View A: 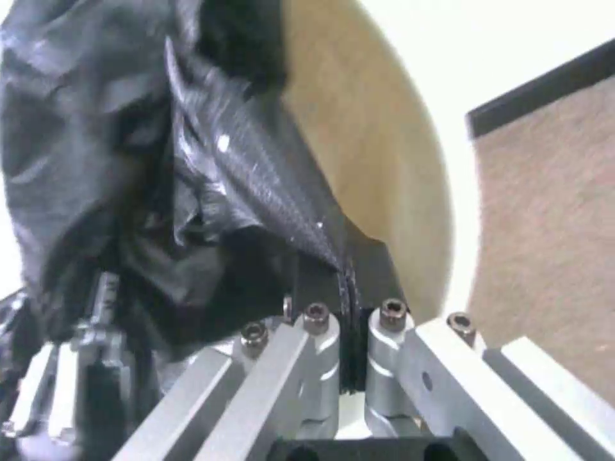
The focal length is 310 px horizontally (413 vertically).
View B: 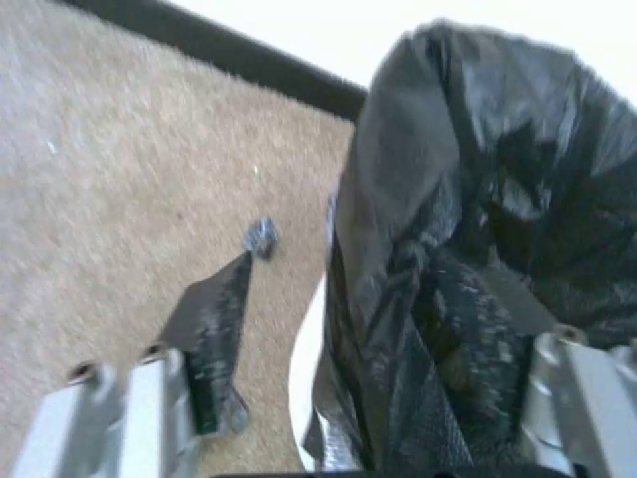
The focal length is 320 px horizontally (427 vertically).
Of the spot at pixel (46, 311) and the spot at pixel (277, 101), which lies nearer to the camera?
the spot at pixel (46, 311)
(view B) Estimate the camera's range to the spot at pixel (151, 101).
42.1 cm
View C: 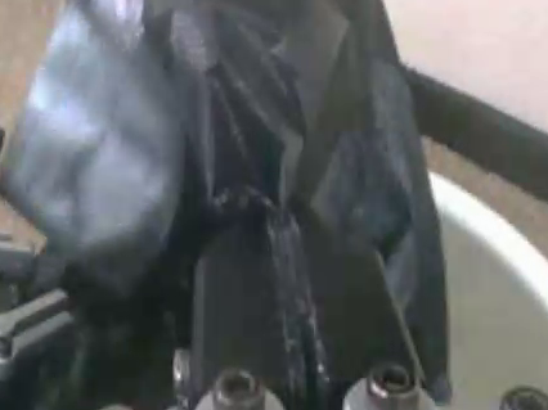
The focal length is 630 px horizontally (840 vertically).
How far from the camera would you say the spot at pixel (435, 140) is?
61.5 cm
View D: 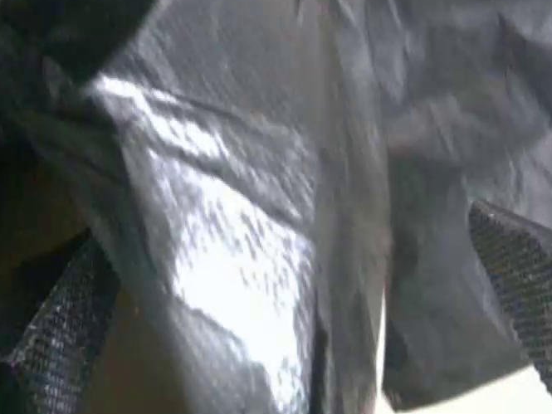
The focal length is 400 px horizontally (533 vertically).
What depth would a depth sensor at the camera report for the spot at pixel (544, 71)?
29.0 cm
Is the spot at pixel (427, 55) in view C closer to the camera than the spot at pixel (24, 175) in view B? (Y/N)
N
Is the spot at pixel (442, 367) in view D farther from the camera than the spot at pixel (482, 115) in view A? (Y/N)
N
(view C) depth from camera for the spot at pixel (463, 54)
54.8 cm
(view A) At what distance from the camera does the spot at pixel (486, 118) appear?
56.6 cm
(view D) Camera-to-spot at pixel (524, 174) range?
29.8 cm
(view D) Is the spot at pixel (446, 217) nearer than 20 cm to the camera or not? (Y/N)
N
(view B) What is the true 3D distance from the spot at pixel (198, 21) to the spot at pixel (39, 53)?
19.9 cm
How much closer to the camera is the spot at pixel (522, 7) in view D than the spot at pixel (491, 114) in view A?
26.8 cm
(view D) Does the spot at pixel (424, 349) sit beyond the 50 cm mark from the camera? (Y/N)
N
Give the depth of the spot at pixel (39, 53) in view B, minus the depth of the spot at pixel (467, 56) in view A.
-7.4 cm
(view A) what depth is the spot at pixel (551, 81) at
51.8 cm
